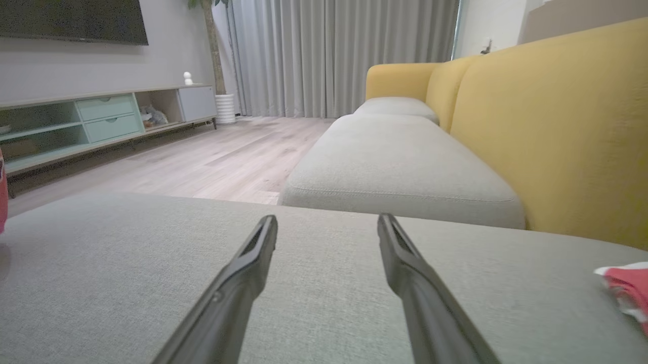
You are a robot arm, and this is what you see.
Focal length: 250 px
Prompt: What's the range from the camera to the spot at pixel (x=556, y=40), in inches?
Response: about 23.3 in

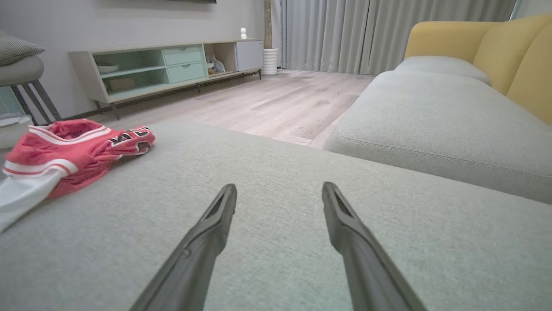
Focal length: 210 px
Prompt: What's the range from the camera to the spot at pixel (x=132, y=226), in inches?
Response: about 8.5 in

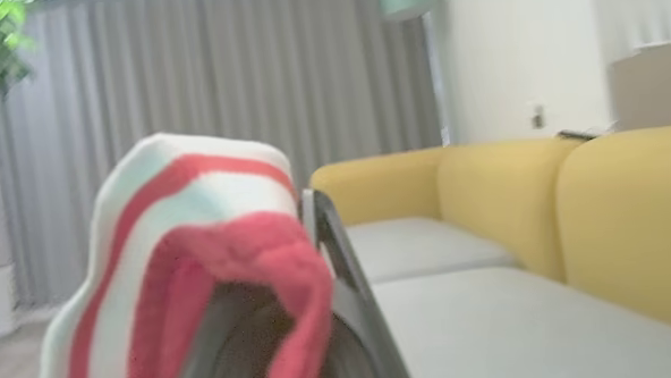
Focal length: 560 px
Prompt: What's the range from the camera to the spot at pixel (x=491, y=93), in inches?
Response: about 110.0 in

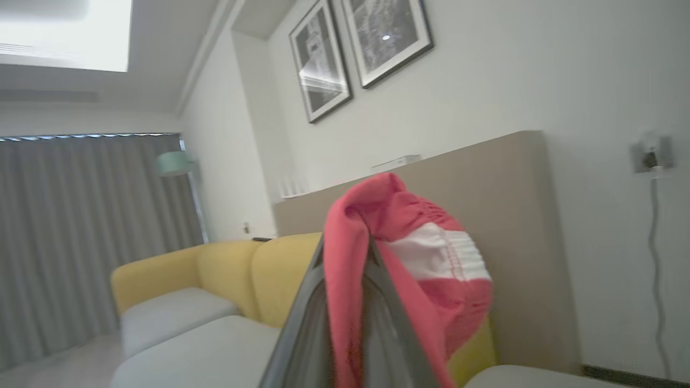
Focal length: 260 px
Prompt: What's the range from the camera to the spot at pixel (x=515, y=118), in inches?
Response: about 37.1 in

